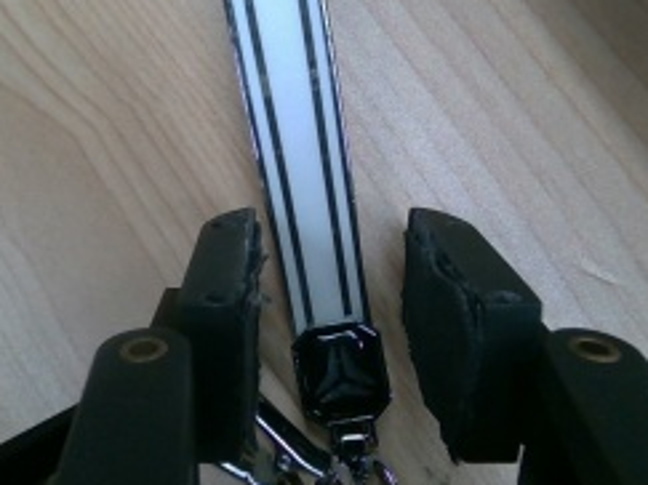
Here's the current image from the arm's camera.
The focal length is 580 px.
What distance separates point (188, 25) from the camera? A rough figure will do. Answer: ~5 in
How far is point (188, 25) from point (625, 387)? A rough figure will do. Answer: ~4 in
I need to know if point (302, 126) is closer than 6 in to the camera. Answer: yes
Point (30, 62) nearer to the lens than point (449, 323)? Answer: no
